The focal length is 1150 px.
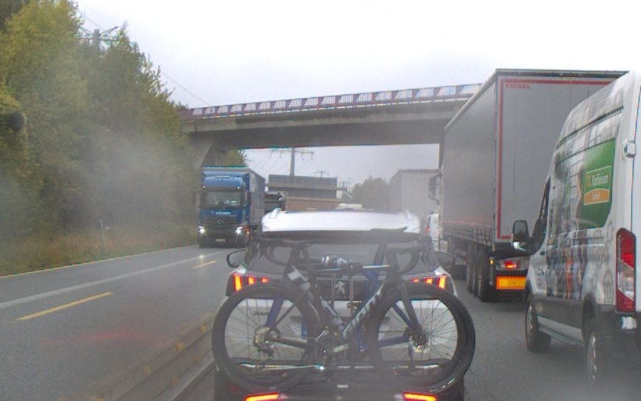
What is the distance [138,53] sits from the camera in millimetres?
66705

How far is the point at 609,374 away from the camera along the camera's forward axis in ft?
30.2

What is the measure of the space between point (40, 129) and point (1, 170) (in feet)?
32.9

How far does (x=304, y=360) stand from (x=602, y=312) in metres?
3.77

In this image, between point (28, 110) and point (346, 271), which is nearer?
point (346, 271)

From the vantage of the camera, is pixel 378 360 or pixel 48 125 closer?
pixel 378 360

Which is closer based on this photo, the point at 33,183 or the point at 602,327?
the point at 602,327

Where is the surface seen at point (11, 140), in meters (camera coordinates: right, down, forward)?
(-10.34, -1.89, 39.41)

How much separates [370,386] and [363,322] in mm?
377

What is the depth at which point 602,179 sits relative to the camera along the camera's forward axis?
32.8 ft

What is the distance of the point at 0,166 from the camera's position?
3876cm

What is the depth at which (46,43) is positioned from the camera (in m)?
55.6

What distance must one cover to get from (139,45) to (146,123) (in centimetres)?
826

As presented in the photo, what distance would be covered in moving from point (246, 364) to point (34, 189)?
114 ft

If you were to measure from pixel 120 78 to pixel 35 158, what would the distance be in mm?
24884

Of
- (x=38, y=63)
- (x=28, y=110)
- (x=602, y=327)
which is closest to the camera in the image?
(x=602, y=327)

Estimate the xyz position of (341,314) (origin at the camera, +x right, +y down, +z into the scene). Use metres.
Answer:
(0.14, 0.69, 7.31)

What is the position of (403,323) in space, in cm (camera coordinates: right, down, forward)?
(55, 78, 765)

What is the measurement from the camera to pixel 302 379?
708 cm

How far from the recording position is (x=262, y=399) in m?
7.06

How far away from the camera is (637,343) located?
8.83 m

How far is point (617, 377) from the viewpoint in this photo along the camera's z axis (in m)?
9.23

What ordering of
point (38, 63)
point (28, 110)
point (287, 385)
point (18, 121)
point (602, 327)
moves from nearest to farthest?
point (287, 385) → point (602, 327) → point (18, 121) → point (28, 110) → point (38, 63)
